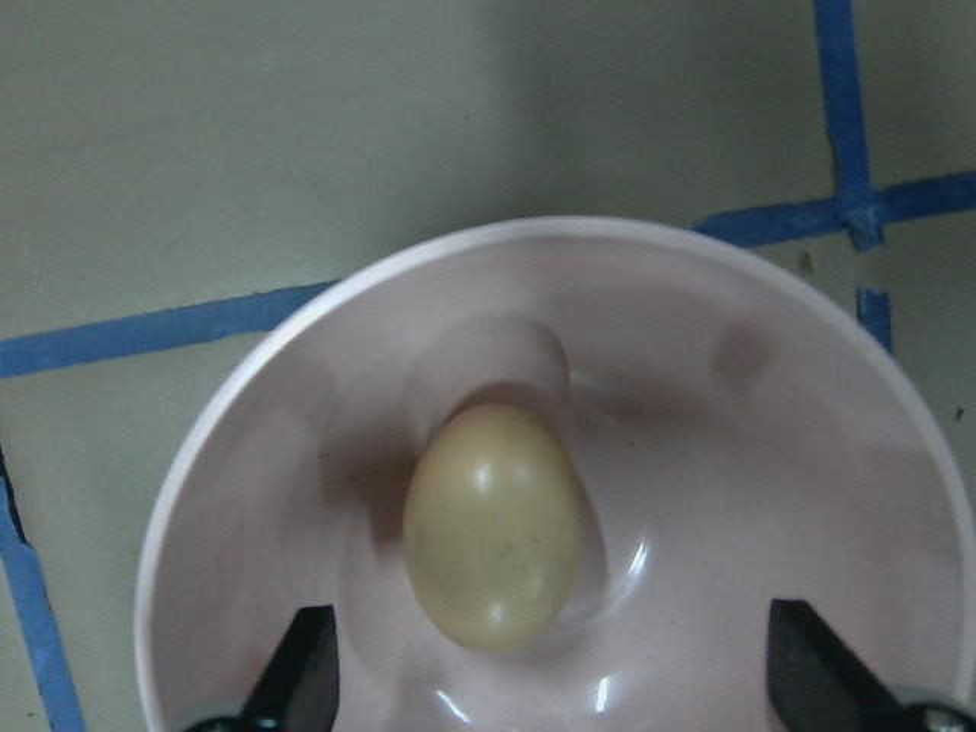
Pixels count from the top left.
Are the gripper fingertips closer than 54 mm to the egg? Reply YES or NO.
YES
